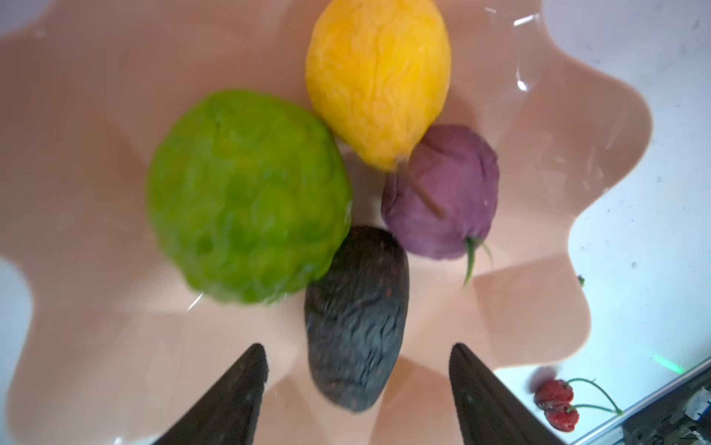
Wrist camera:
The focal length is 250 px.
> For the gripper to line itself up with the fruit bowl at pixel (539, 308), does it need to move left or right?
right
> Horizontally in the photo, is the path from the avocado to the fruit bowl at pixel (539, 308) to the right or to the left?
right
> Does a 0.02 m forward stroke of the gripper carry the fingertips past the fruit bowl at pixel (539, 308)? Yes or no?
no
